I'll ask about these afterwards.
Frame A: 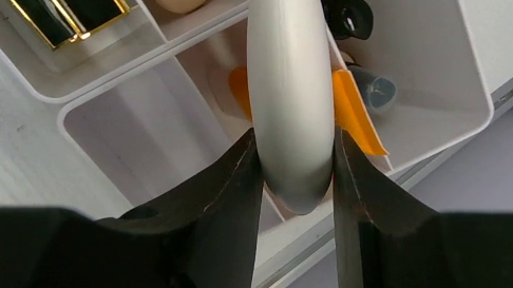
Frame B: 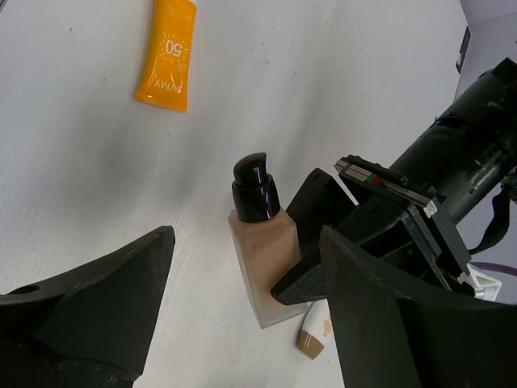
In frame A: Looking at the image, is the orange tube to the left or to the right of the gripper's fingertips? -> right
